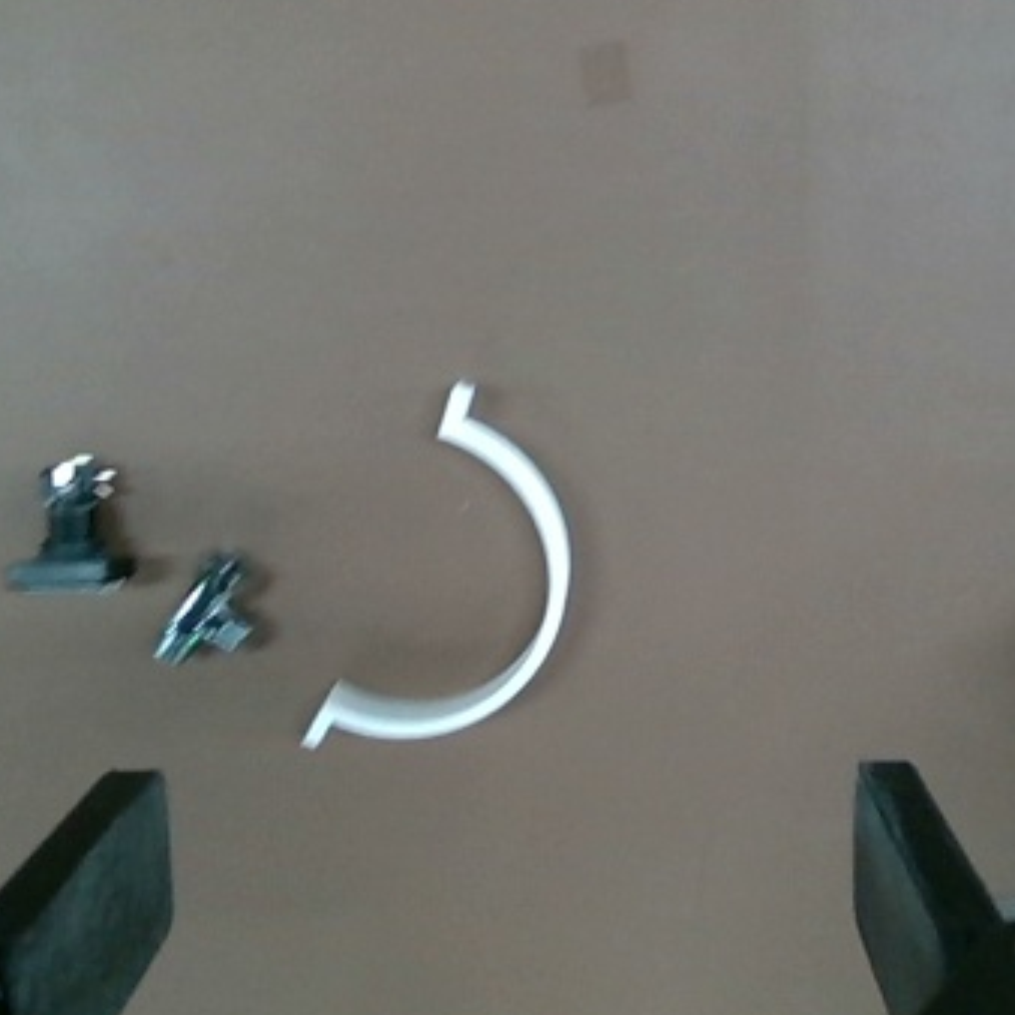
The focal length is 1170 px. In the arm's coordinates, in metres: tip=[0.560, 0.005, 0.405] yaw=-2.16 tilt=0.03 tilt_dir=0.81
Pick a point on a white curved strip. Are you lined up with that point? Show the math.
White curved strip: at (352, 707)
Spot straight below the gripper: (597, 408)
Offset right in the picture ~ -0.125 m
Offset up in the picture ~ -0.147 m
Picture right, in the arm's axes = (cos(yaw), sin(yaw)) = (cos(-2.16), sin(-2.16)) = (-0.556, -0.831)
Picture up, in the arm's axes = (-sin(yaw), cos(yaw)) = (0.831, -0.556)
Move = offset right * picture right + offset up * picture up = -0.125 * (-0.556, -0.831) + (-0.147) * (0.831, -0.556) = (-0.053, 0.186) m
New position = tip + move = (0.560, 0.005) + (-0.053, 0.186) = (0.507, 0.191) m
Distance to move = sqrt((-0.053)**2 + 0.186**2) = 0.193 m
Lined up (within 0.02 m)? 0.193 >= 0.02, so no
